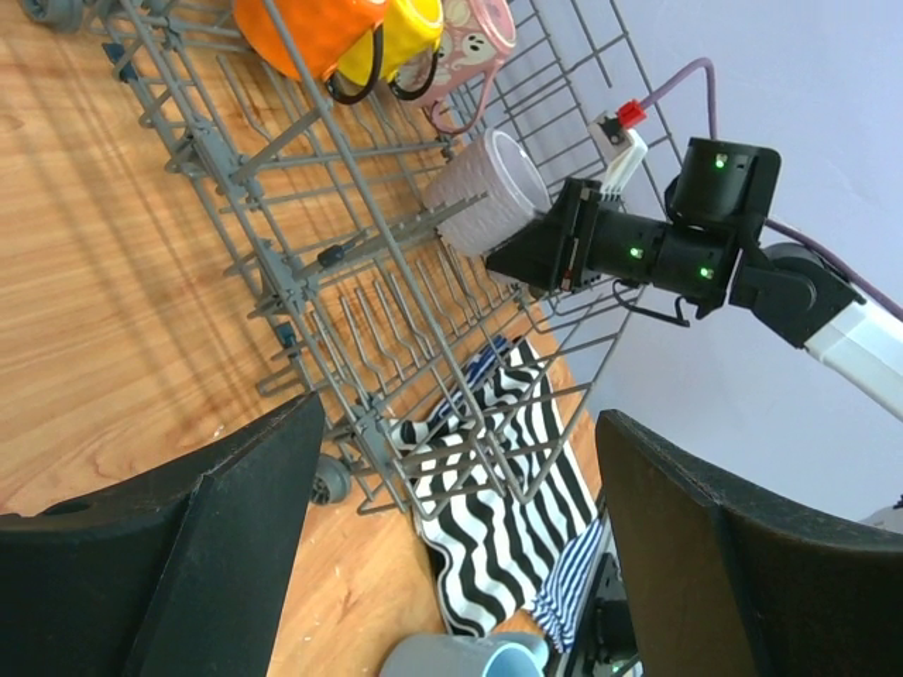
What lateral correction lines the TCP up with the light blue mug @ (x=505, y=655) (metres)? Reply in plain English. For the light blue mug @ (x=505, y=655): 0.032 m right.
Which way is the yellow cup @ (x=412, y=27) from the fingertips, left or right, and how far (metres)? Reply in plain English. Estimate: 0.047 m left.
Is the separation between the rack @ (x=377, y=313) and the tool tip below 0.16 m? No
In gripper-forward terms, how far away is the yellow cup @ (x=412, y=27) from the tips (metres)? Reply in plain English. The yellow cup @ (x=412, y=27) is 0.404 m ahead.
Depth reading at the light blue mug @ (x=505, y=655) (metres)? Reply in plain English. Its depth is about 0.379 m.
